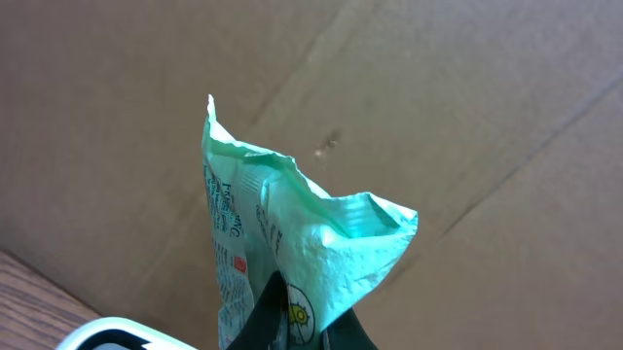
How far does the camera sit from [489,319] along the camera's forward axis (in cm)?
22.6

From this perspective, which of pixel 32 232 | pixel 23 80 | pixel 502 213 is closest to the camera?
pixel 502 213

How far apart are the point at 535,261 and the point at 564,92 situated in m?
0.109

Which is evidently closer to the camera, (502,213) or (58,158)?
(502,213)

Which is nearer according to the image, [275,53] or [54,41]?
[275,53]

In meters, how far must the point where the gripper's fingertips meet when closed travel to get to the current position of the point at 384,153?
0.126

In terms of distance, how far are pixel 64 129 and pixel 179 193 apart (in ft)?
0.322

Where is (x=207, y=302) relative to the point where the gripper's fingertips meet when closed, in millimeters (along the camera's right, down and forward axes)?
(-81, 69, 157)

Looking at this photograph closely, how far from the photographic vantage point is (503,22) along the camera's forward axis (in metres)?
0.171

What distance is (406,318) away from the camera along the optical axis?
23.5cm

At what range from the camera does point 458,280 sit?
221mm

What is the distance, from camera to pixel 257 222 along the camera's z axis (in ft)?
0.296

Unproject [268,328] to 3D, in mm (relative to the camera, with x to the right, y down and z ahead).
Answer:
(-8, 31, 62)

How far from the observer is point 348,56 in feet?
0.612

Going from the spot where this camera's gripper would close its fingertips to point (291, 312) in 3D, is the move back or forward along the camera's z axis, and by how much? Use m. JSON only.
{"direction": "back", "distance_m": 0.020}

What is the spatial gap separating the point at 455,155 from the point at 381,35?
0.280 feet

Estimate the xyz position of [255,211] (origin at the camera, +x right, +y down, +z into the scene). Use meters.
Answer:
(-0.015, 0.011, 0.090)

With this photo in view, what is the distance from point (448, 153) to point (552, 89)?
65 millimetres

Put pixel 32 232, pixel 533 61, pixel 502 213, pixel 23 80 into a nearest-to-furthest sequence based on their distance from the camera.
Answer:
pixel 533 61 < pixel 502 213 < pixel 23 80 < pixel 32 232

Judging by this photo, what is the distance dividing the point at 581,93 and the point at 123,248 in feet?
1.070

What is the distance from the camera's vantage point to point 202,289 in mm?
249

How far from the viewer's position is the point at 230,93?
0.665ft

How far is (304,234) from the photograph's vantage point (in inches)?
2.87

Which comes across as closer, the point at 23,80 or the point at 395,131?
the point at 395,131

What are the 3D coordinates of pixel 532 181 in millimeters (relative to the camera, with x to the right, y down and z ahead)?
(139, 5, 194)

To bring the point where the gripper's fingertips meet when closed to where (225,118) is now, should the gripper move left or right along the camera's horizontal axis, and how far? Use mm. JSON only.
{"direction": "left", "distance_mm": 55}

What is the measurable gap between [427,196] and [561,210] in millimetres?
82
